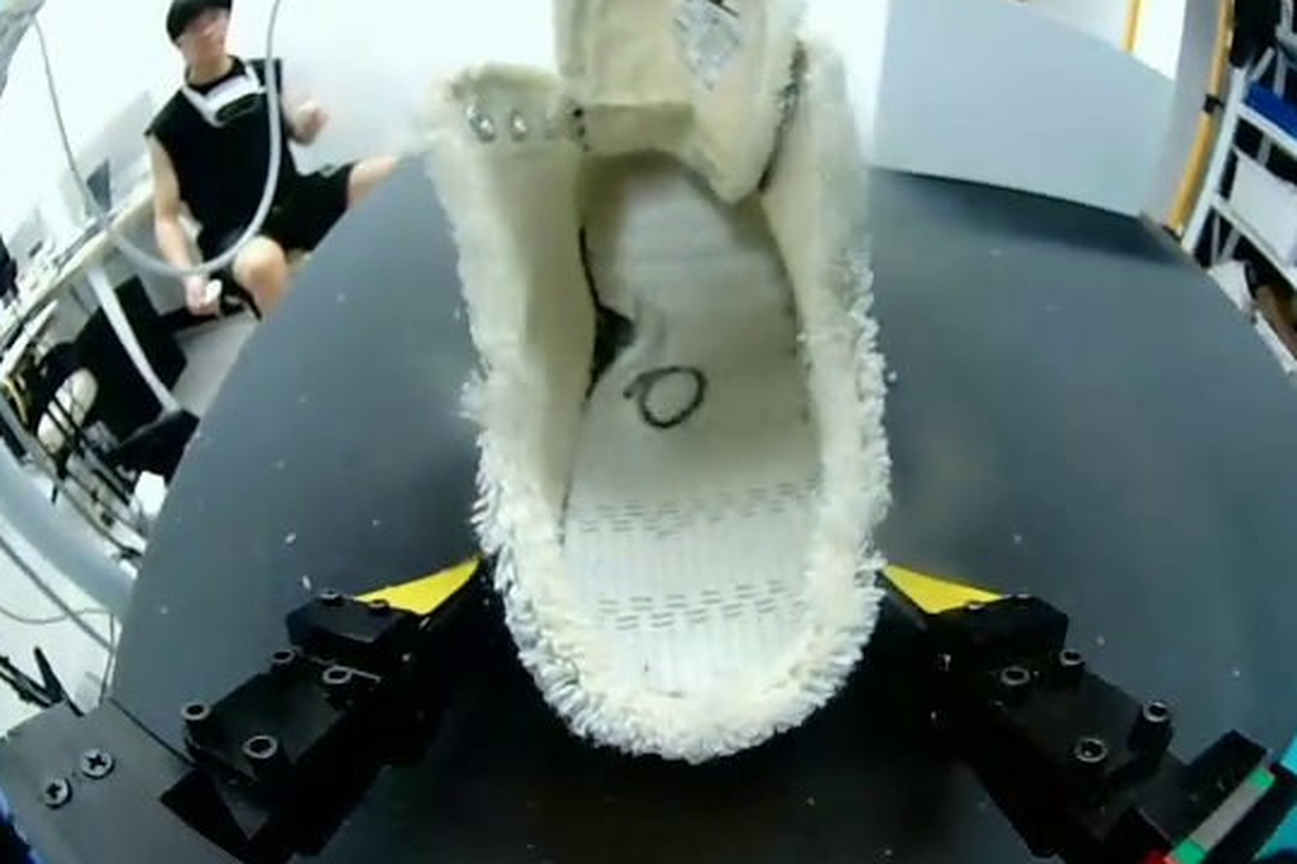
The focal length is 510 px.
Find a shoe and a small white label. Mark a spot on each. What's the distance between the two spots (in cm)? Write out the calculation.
Shoe: pixel (754, 460), depth ≈ 12.5 cm
Small white label: pixel (711, 27), depth ≈ 11.8 cm
Offset across the image ≈ 12.1 cm
Depth offset = 12.5 - 11.8 = 0.7 cm
Distance = √(offset across the image² + depth offset²) = √(12.1² + 0.7²) = 12.1 cm
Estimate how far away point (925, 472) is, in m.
0.136
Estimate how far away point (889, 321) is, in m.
0.185
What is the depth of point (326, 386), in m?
0.167
